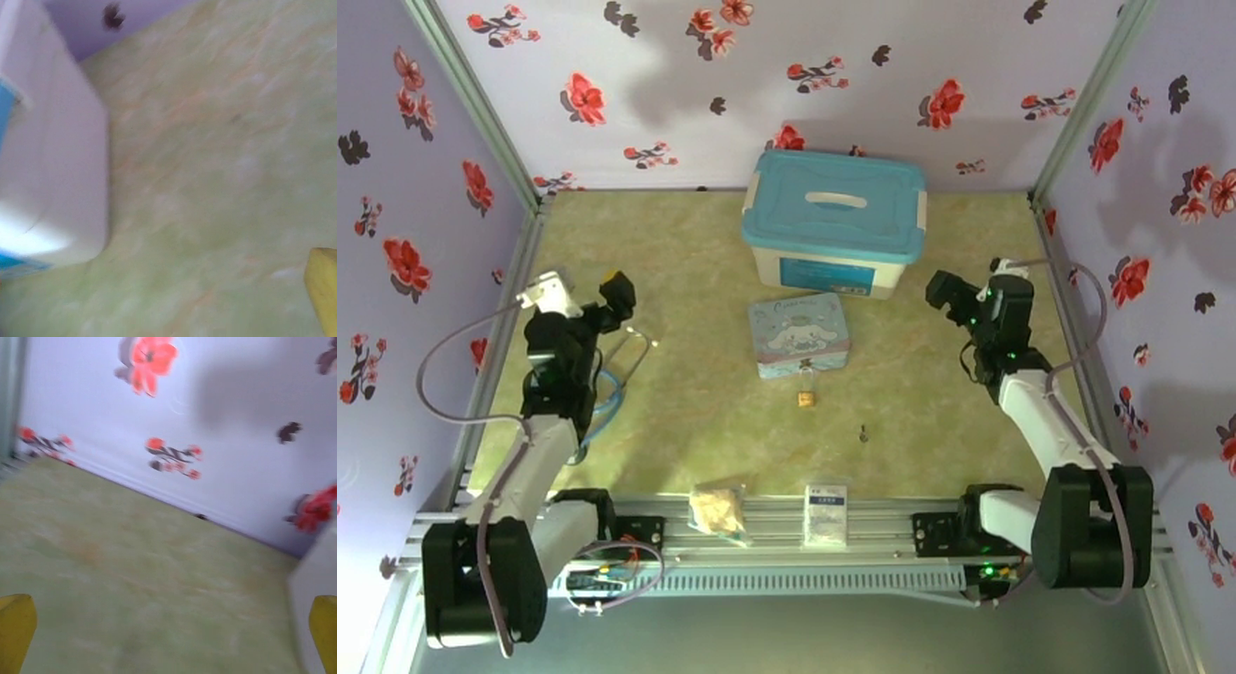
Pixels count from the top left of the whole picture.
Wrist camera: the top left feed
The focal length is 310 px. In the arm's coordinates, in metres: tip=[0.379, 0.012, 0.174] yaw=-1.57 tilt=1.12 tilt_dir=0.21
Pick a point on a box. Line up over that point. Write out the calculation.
Box: pixel (47, 170)
Spot straight below the gripper: (248, 326)
Offset right in the image ~ -0.097 m
Offset up in the image ~ 0.089 m
Image right, in the arm's axes = (cos(yaw), sin(yaw)) = (cos(-1.57), sin(-1.57)) = (0.001, -1.000)
Image up, in the arm's axes = (-sin(yaw), cos(yaw)) = (1.000, 0.001)
Move = offset right * image right + offset up * image up = -0.097 * (0.001, -1.000) + 0.089 * (1.000, 0.001) = (0.089, 0.097) m
New position = tip + move = (0.379, 0.012) + (0.089, 0.097) = (0.468, 0.109) m
Length of the move = sqrt(0.089**2 + 0.097**2) = 0.132 m
Lined up before moving (within 0.02 m)? 0.132 >= 0.02, so no
